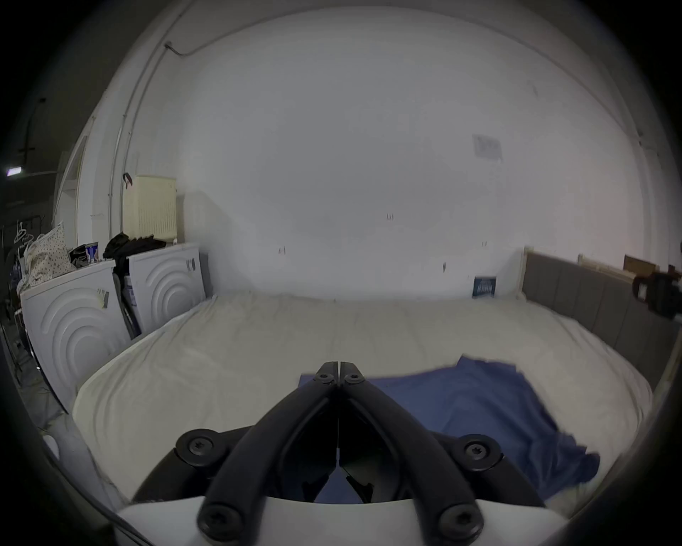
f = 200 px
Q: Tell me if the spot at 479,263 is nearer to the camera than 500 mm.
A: no
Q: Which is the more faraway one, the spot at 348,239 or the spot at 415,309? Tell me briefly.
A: Probably the spot at 348,239.
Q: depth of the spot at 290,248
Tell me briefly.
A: About 1203 mm from the camera.
